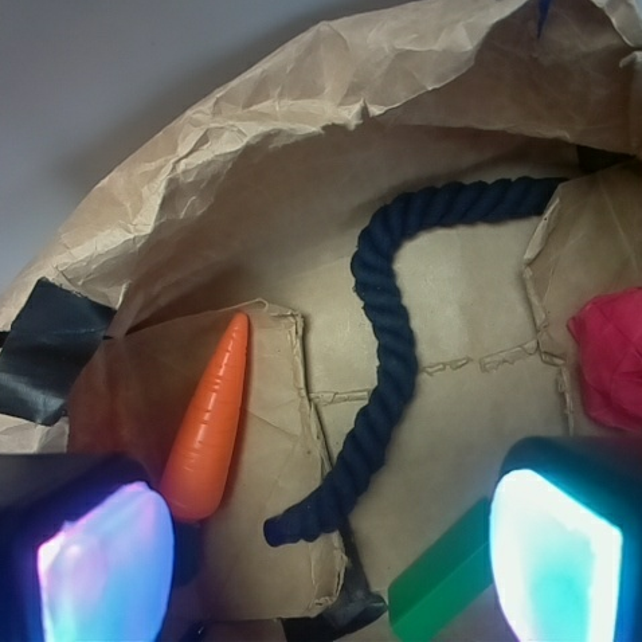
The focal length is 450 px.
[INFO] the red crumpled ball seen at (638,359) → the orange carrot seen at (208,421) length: 0.169 m
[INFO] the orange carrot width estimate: 0.026 m
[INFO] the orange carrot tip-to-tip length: 0.099 m
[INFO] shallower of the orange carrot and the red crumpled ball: the red crumpled ball
